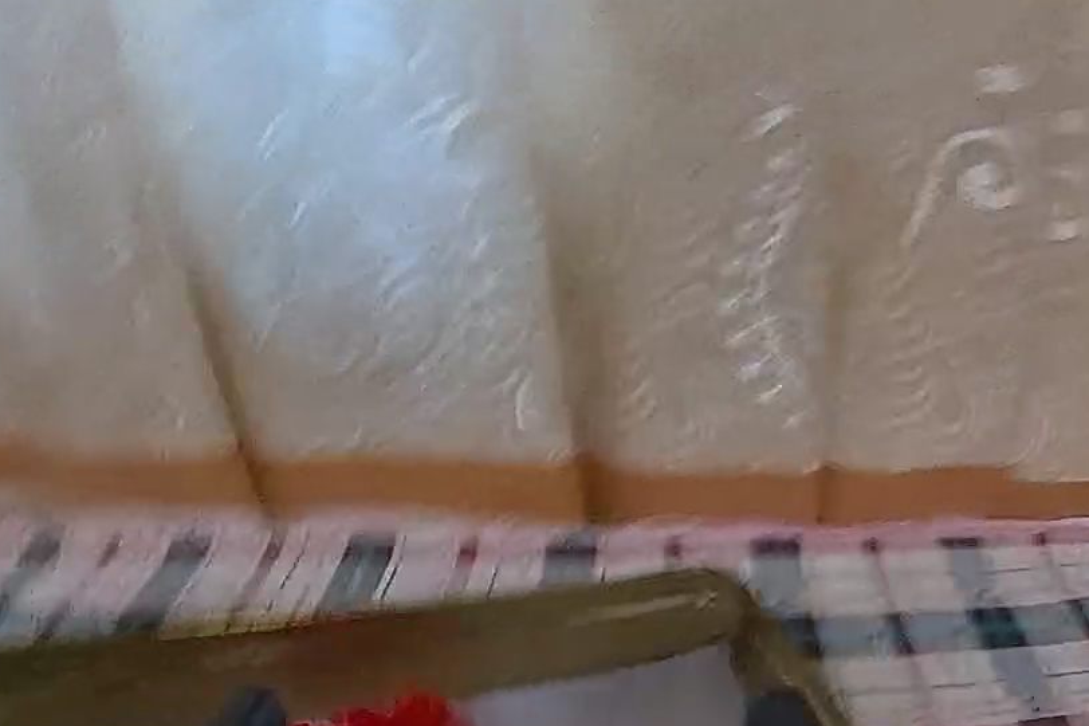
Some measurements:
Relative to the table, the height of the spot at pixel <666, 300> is 98 millimetres.
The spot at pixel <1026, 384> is 68 millimetres above the table.
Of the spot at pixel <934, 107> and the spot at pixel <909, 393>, the spot at pixel <909, 393> is lower.
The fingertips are 96 millimetres off the table.
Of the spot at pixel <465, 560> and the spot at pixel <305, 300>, the spot at pixel <305, 300> is higher.
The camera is 193 millimetres above the table.
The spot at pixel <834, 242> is 124 millimetres above the table.
